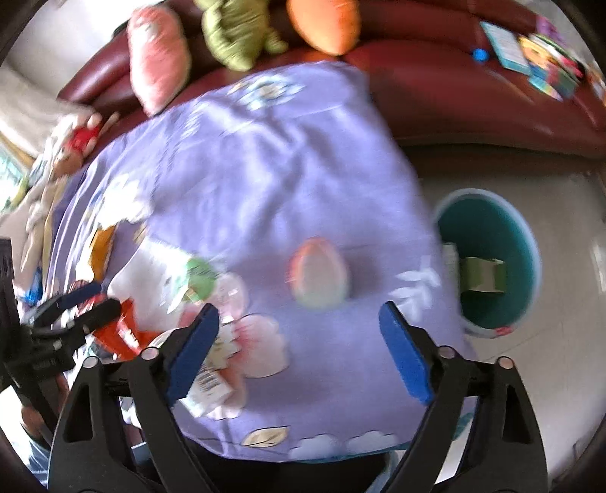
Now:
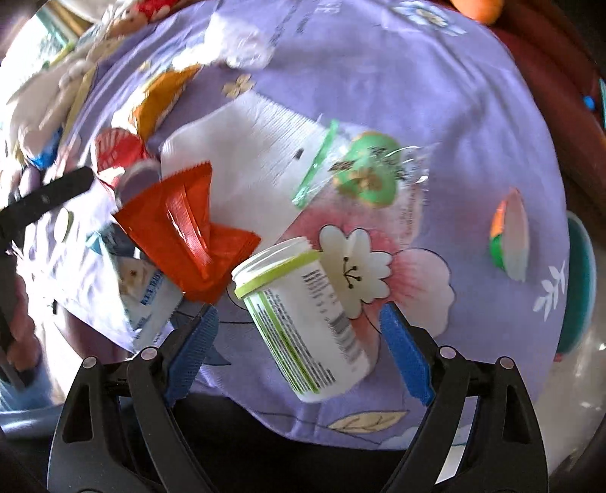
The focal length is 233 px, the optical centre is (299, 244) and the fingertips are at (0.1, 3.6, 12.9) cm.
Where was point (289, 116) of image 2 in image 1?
[168, 250]
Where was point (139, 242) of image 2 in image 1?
[109, 347]
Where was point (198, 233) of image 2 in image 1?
[134, 338]
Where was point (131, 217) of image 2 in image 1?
[102, 334]
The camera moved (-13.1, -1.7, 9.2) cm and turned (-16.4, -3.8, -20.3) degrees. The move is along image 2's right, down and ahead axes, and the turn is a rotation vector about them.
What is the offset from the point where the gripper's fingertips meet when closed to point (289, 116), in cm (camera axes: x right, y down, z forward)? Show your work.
Match in image 1: (168, 250)
Lens distortion: too large to triangulate
Depth by eye ~ 18.7 cm
Right of the camera ~ -0.9 cm
Down from the camera ~ -11.4 cm
Offset = (right, down, depth) - fingertips = (-0.9, -11.4, 18.7) - (0.1, 3.6, 12.9) = (-1.0, -15.0, 5.8) cm
Would the fingertips close on that exact spot? no
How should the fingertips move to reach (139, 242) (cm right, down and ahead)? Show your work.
Match in image 1: (109, 347)
Lens distortion: too large to triangulate
Depth by eye ~ 13.9 cm
Right of the camera ~ -11.6 cm
Down from the camera ~ -0.2 cm
Offset = (right, down, depth) - fingertips = (-11.6, -0.2, 13.9) - (0.1, 3.6, 12.9) = (-11.7, -3.8, 1.0) cm
Would the fingertips close on that exact spot? no
